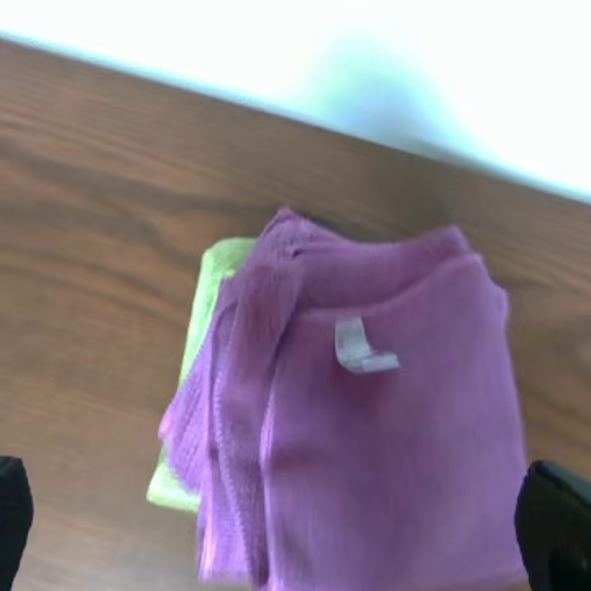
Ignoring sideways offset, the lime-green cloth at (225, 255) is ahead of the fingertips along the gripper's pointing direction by 0.21 m.
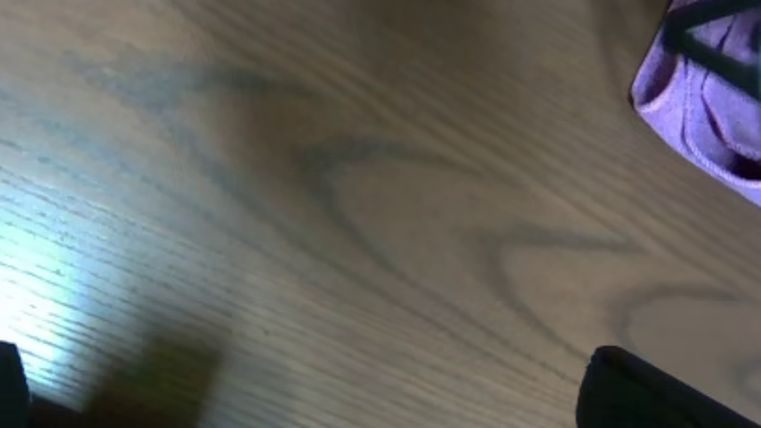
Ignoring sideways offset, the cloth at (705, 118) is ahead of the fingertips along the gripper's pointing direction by 0.25 m.
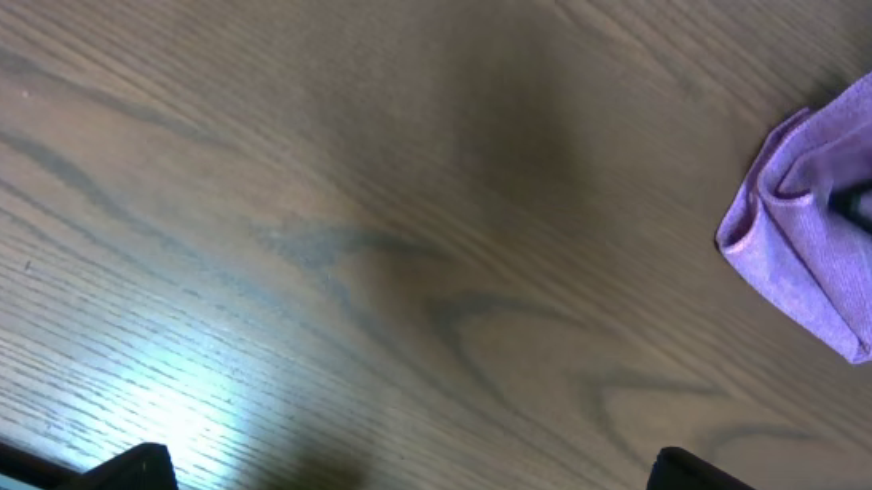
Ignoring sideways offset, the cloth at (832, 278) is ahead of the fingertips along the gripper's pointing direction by 0.25 m.
